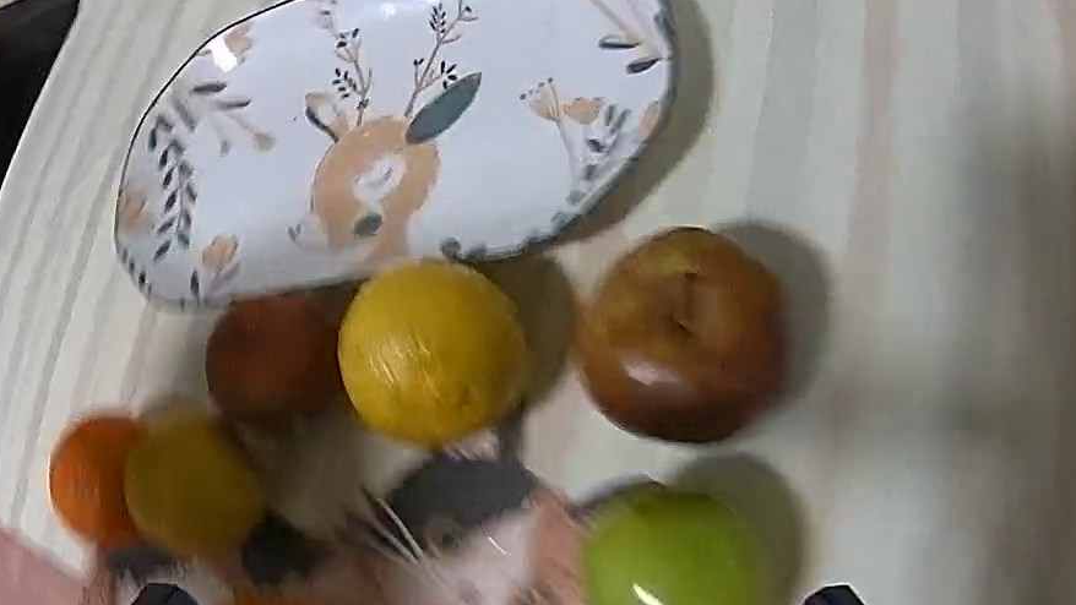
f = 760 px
Depth from the camera, the oval plate @ column 257, row 233 as reference: is the brownish apple farther or closer?
Answer: Closer.
Pick the dark reddish fruit @ column 272, row 355 as your reference: is the brownish apple to the left or to the right in the frame?
Answer: Right.
In relation to the brownish apple, is the dimpled yellow lemon right or left in the image?
Answer: Left.
Is the brownish apple too wide for fingers limited to a 0.1 meters opening? Answer yes or no.
Answer: No.
Compared with 0.08 meters, is the dimpled yellow lemon narrower? Answer yes or no.
Answer: Yes.
Look at the dimpled yellow lemon: is the oval plate @ column 257, row 233 to its left or its right in the photo?
Answer: Left.
Hey, in this wrist-cam shot, is the oval plate @ column 257, row 233 down or up from the dimpled yellow lemon?
Answer: Up.
